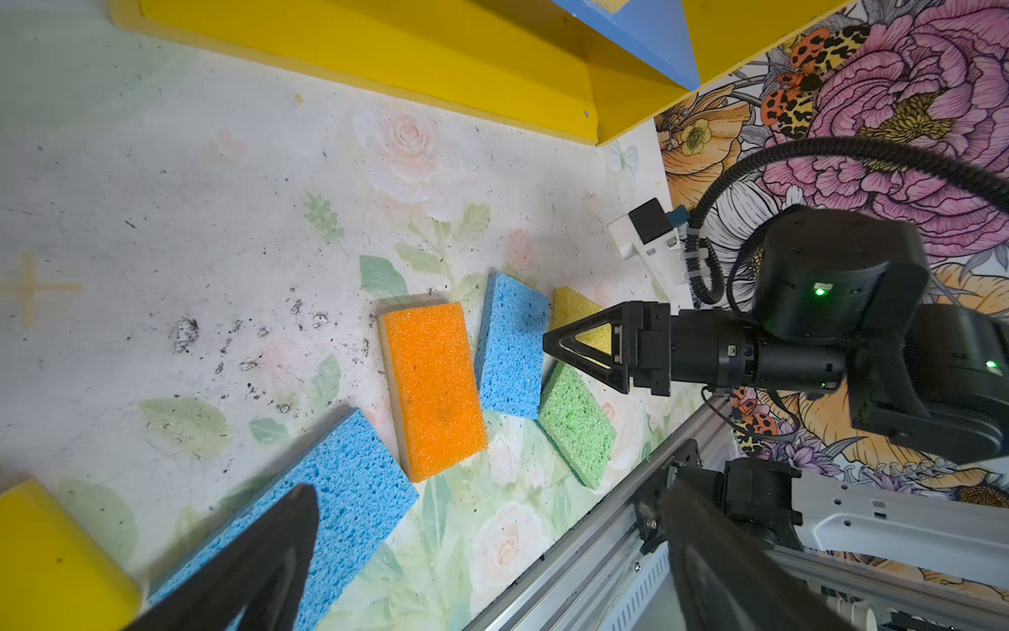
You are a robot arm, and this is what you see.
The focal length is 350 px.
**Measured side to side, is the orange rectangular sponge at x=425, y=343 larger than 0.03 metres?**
Yep.

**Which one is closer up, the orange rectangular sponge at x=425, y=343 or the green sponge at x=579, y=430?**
The orange rectangular sponge.

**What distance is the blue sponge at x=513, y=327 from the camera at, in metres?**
Approximately 0.342 metres.

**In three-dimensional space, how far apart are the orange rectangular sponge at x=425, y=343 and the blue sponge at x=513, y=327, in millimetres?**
Approximately 99 millimetres.

